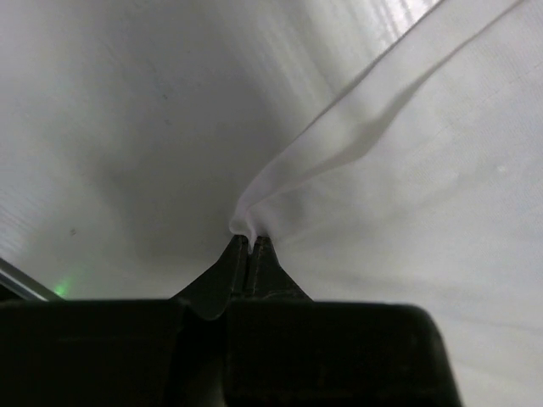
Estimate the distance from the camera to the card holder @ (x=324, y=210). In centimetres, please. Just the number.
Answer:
not found
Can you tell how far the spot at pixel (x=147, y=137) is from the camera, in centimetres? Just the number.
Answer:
12.2
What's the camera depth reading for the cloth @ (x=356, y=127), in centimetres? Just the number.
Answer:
11.6
